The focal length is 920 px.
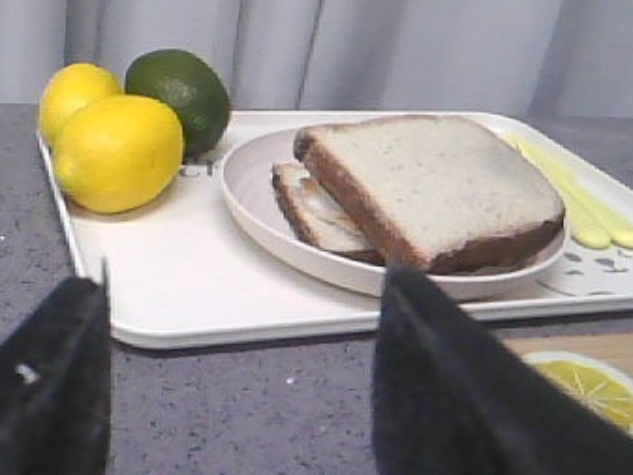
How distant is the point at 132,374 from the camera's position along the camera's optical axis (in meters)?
0.400

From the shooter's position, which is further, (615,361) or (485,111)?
(485,111)

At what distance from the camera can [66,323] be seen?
100 millimetres

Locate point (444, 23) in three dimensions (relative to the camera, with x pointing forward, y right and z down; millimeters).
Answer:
(781, 109, -182)

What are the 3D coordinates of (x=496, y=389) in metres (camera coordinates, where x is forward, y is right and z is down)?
(0.089, 0.016, 0.014)

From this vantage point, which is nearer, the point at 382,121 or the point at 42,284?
the point at 42,284

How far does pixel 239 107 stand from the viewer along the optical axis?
719mm

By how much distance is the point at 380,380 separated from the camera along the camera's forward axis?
4.63 inches

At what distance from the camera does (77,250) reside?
17.89 inches

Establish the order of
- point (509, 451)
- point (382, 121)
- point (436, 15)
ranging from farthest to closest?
point (436, 15)
point (382, 121)
point (509, 451)

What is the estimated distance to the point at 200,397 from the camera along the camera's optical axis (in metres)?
0.395

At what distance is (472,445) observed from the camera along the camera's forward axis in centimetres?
8.7

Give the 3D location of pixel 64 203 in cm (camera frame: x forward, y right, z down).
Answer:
(49.3, -13.6, -1.8)

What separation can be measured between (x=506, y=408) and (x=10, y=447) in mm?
43

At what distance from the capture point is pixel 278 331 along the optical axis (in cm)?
43.1

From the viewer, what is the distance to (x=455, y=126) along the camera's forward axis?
559 millimetres

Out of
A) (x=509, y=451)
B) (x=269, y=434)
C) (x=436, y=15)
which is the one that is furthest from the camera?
(x=436, y=15)

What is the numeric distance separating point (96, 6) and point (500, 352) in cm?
62.7

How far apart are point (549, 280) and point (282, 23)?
0.282 meters

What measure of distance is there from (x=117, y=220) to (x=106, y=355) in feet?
1.353

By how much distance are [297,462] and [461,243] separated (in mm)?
155

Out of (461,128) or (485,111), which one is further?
(485,111)

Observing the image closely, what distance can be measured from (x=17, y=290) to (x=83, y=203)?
0.257 ft
